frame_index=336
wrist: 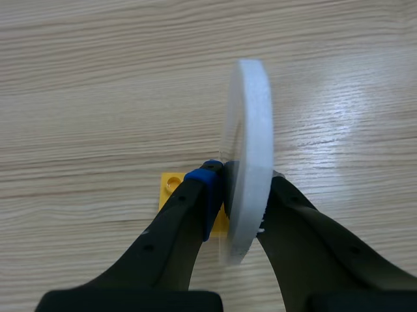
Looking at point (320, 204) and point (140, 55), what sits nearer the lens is point (320, 204).
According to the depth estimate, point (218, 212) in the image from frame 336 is 15.5 cm from the camera.
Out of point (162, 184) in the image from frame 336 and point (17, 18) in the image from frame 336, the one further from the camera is point (17, 18) in the image from frame 336.
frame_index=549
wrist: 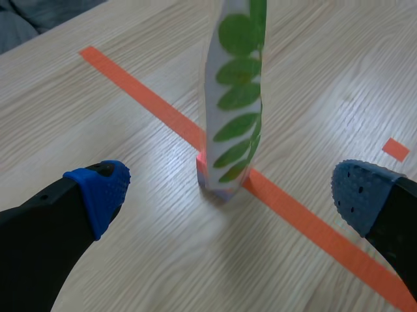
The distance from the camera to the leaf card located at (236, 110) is 12.5 cm.
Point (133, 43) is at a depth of 30.4 cm.
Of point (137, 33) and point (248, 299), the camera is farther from point (137, 33).
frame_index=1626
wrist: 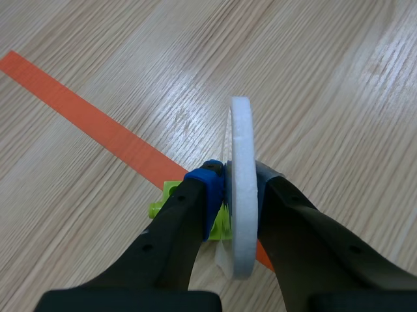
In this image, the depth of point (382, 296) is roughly 5.4 cm.
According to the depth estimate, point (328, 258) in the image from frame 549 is 18.9 cm from the camera.
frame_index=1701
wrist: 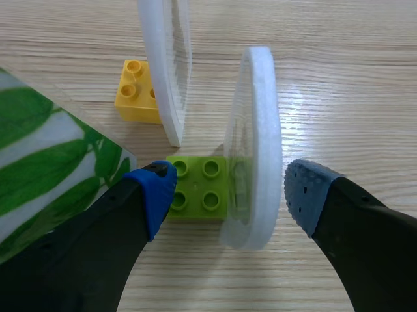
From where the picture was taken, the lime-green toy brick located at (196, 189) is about 13.5 cm away.
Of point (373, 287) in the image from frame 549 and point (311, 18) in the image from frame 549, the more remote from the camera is point (311, 18) in the image from frame 549.
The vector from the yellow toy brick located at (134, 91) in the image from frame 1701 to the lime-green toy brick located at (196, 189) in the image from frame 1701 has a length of 6.3 cm.
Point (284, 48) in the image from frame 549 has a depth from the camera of 30.0 cm.
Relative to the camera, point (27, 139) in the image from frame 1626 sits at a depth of 19.5 cm.
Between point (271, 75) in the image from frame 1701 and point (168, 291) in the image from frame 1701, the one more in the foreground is point (271, 75) in the image from frame 1701.
